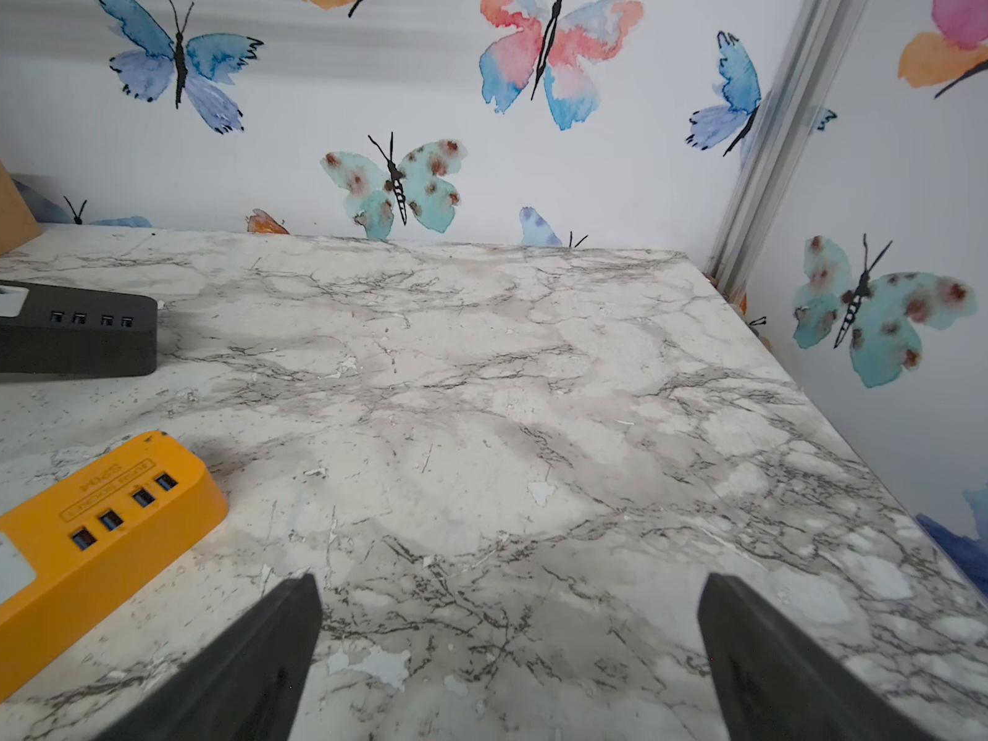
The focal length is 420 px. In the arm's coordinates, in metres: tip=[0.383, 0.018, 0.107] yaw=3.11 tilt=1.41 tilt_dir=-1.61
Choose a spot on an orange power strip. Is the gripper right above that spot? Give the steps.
Orange power strip: pixel (15, 590)
Where the gripper would land: below the picture
Error right in the picture ~ -0.172 m
Error up in the picture ~ 0.029 m
Picture right, in the arm's axes = (cos(yaw), sin(yaw)) = (cos(3.11), sin(3.11)) = (-1.000, 0.032)
Picture up, in the arm's axes = (-sin(yaw), cos(yaw)) = (-0.032, -1.000)
Move = error right * picture right + error up * picture up = -0.172 * (-1.000, 0.032) + 0.029 * (-0.032, -1.000) = (0.171, -0.035) m
New position = tip + move = (0.383, 0.018) + (0.171, -0.035) = (0.554, -0.017) m
Distance to move = sqrt(0.171**2 + (-0.035)**2) = 0.175 m
Lined up (within 0.02 m)? 0.175 >= 0.02, so no
